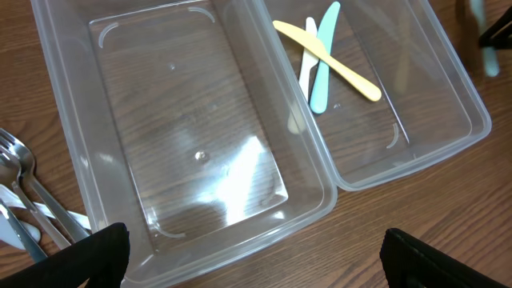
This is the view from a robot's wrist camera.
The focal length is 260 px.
Prompt: Tell me if the fingertips are on the left or right side of the yellow knife located at [312, 43] as seen in the image.
Response: left

Prompt: jaws right of the light blue knife located at [328, 24]?
Response: no

